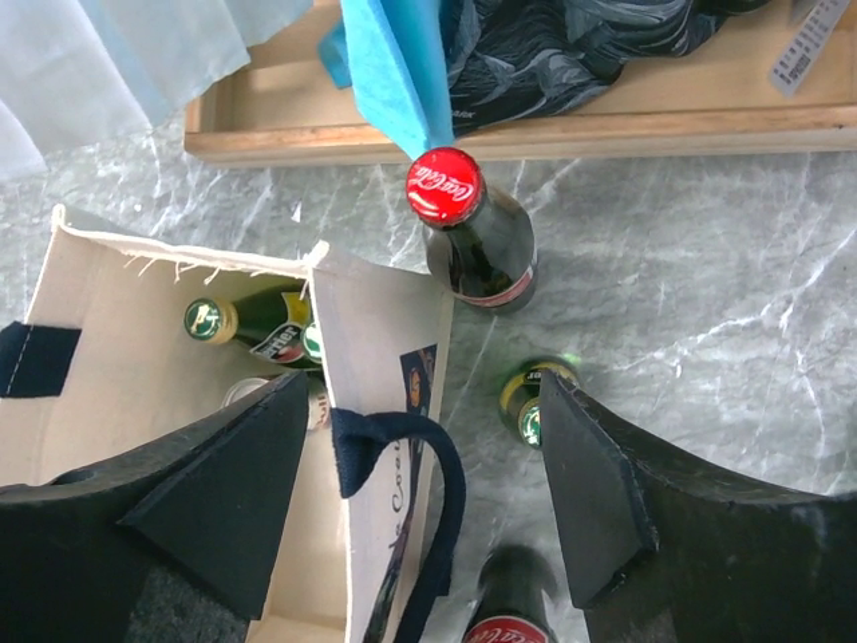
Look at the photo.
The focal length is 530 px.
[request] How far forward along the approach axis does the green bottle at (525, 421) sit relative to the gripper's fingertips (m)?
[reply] 0.050 meters
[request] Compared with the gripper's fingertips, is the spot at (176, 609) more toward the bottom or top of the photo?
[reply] Bottom
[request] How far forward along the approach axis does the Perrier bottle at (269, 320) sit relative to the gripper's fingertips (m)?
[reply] 0.141 meters
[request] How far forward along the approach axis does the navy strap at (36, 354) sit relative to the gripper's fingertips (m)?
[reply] 0.064 meters
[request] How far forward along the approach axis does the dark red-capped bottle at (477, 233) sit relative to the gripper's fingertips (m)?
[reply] 0.089 meters
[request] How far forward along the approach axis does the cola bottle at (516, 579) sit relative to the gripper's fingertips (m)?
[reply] 0.018 meters
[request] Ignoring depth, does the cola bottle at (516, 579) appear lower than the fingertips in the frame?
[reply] Yes
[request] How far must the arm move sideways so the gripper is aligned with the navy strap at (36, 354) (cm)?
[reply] Left 18.9 centimeters
